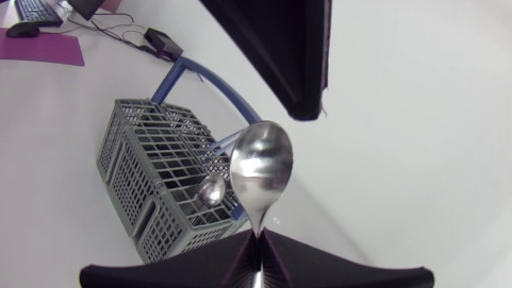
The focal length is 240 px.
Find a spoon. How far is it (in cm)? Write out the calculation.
Position in the image: (262, 173)
Opposite edges: (229, 170), (287, 185)
Size in pixels = sqrt((287 - 229)**2 + (185 - 170)**2) = 60 px
Real size ~ 2.4 cm
Distance = focal length * real size / size in pixels = 240 * 2.4 / 60 = 9.6 cm
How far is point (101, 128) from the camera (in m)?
0.39
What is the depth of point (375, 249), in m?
0.70
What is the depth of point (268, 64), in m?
0.10
